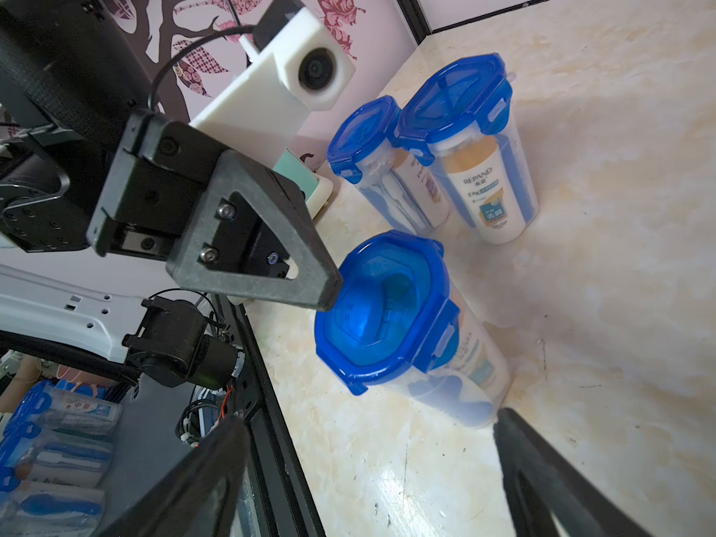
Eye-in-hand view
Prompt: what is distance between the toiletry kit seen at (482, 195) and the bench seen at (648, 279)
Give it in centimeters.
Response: 13.4 centimeters or so.

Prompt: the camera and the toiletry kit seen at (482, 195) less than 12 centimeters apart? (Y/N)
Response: N

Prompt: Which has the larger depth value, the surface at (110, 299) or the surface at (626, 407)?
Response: My answer is the surface at (110, 299).

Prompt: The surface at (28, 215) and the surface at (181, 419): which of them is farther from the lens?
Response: My answer is the surface at (181, 419).

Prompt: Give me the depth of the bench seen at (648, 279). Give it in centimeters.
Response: 21.6 centimeters.

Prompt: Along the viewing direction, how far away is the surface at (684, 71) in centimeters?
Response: 27.4 centimeters from the camera.

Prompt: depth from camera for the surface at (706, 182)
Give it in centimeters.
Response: I'd say 22.2 centimeters.

